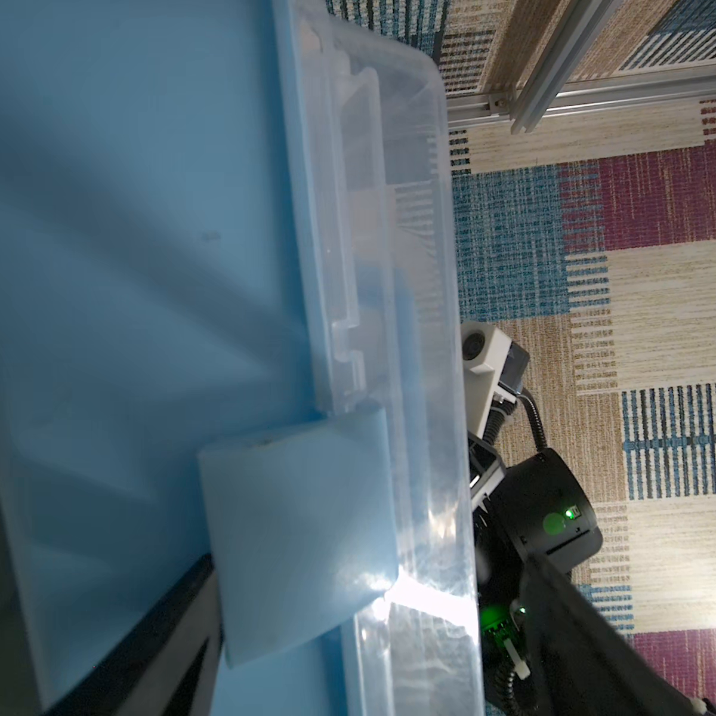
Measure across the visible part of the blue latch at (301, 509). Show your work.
Actual span ≈ 4.6 cm
Opposite edges: (290, 428), (319, 635)
Span in the image = √((319 - 290)² + (635 - 428)²) = 209 px
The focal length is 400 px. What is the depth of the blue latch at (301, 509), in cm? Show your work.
Depth = focal length × actual span / span in the image = 400 × 4.6 / 209 = 8.8 cm
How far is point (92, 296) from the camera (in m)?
0.087
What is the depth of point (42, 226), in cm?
8.4
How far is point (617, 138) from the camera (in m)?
0.606
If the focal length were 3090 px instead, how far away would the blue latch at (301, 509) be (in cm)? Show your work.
Depth = focal length × actual span / span in the image = 3090 × 4.6 / 209 = 68.0 cm
